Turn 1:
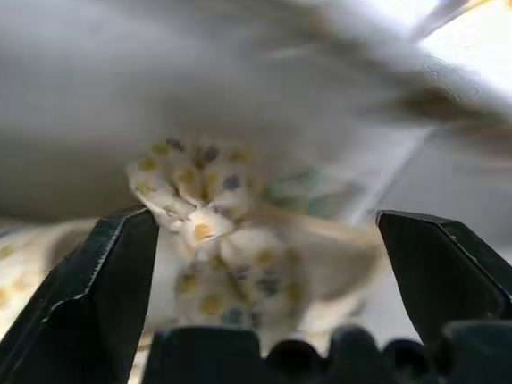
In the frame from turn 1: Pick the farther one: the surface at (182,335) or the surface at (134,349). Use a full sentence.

Of the surface at (182,335) and the surface at (134,349), the camera is farther from the surface at (134,349).

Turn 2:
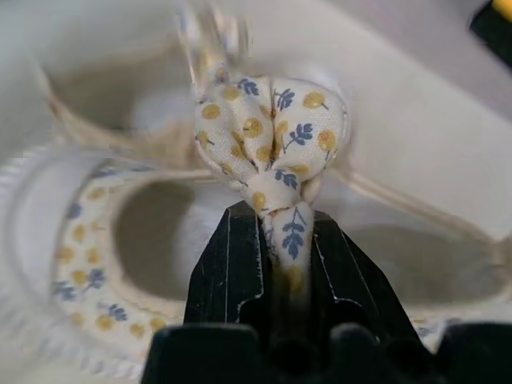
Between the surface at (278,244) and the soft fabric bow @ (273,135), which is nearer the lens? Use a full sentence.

Of the soft fabric bow @ (273,135) and the surface at (278,244), the one in front from the camera's view is the surface at (278,244).

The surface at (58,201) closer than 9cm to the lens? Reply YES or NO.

NO.

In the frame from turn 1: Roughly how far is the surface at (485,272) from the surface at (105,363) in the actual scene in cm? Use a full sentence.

The Euclidean distance from the surface at (485,272) to the surface at (105,363) measures 7.3cm.

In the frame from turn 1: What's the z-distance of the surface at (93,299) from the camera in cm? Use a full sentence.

From where the picture was taken, the surface at (93,299) is about 6.0cm away.

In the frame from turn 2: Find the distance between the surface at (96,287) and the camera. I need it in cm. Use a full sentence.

From the look of it, the surface at (96,287) is 12.2cm from the camera.

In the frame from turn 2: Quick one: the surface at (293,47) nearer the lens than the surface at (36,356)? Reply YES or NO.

NO.

